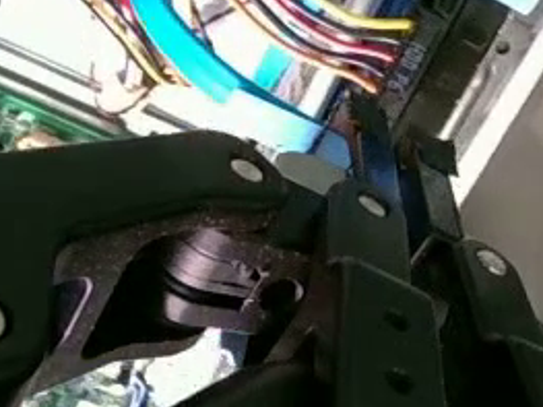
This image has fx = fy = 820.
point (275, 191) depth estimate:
0.11 metres.
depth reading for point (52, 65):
0.34 metres.
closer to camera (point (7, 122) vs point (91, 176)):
Point (91, 176).
